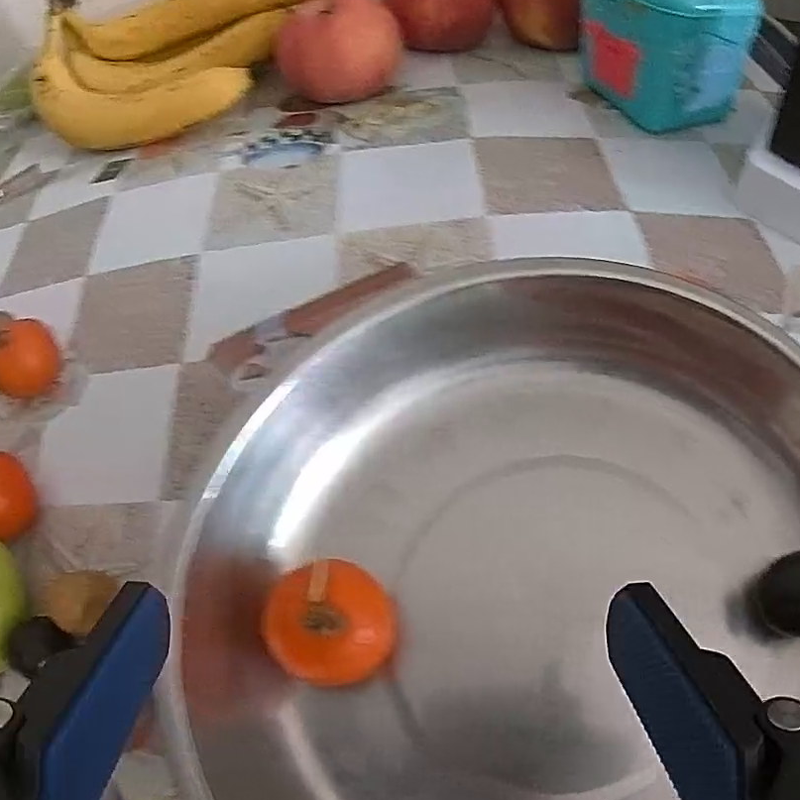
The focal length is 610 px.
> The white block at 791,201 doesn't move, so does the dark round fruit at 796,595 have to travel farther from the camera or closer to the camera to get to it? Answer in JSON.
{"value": "farther"}
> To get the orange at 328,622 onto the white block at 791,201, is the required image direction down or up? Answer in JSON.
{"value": "up"}
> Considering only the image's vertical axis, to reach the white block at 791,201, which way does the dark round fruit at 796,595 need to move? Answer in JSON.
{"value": "up"}
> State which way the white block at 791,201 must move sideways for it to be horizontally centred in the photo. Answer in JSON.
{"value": "left"}
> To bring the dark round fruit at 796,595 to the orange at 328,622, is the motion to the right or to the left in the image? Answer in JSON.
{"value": "left"}
